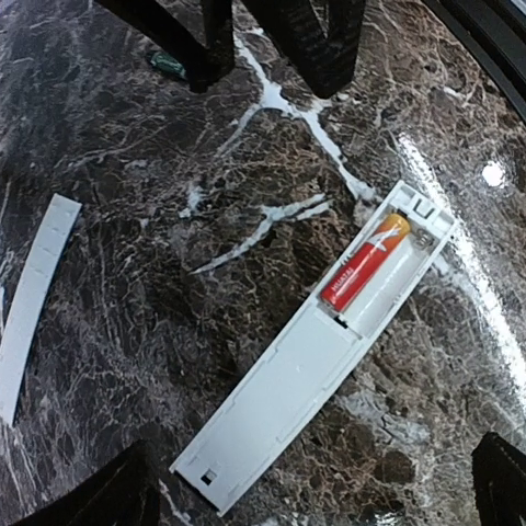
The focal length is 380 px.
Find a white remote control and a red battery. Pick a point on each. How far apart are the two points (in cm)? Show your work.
White remote control: pixel (297, 374), depth ≈ 13.1 cm
Red battery: pixel (364, 264), depth ≈ 13.5 cm
Offset across the image ≈ 4.6 cm
Depth offset = 13.5 - 13.1 = 0.4 cm
Straight-line distance = sqrt(offset across the image^2 + depth offset^2) = sqrt(4.6^2 + 0.4^2) = 4.6 cm
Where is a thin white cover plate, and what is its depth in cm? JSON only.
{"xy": [33, 308], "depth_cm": 18.1}
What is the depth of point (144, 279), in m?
0.17
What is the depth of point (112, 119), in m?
0.20
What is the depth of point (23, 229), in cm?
20.0
